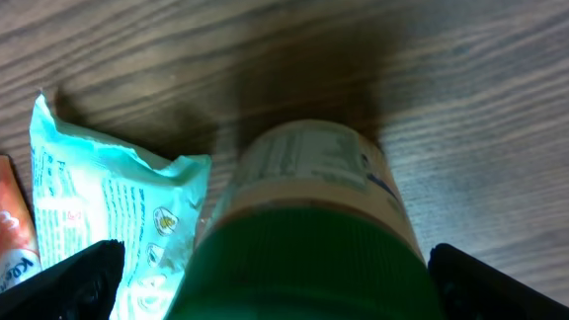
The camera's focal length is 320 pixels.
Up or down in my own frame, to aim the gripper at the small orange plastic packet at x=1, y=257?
Down
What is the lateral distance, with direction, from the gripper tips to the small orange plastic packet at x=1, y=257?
Left by 13.9 centimeters
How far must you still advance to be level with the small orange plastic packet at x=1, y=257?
~4.8 centimeters
